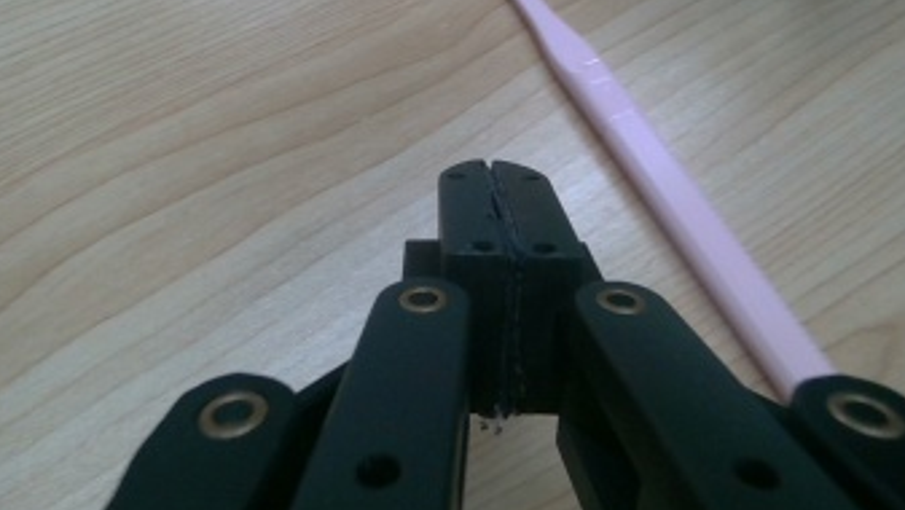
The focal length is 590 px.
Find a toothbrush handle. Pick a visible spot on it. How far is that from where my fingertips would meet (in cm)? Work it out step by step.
Where the fingertips would meet: pixel (503, 230), depth ≈ 11.2 cm
Toothbrush handle: pixel (769, 328), depth ≈ 13.2 cm
Forward = object depth - fingertip depth = 13.2 - 11.2 = 2.0 cm
Right of the fingertips ≈ 6.3 cm
Down from the fingertips ≈ 2.3 cm
Distance = √(forward² + right² + down²) = √(2.0² + 6.3² + 2.3²) = 7.0 cm
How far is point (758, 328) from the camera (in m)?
0.132
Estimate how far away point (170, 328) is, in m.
0.130
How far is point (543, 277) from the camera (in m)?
0.083
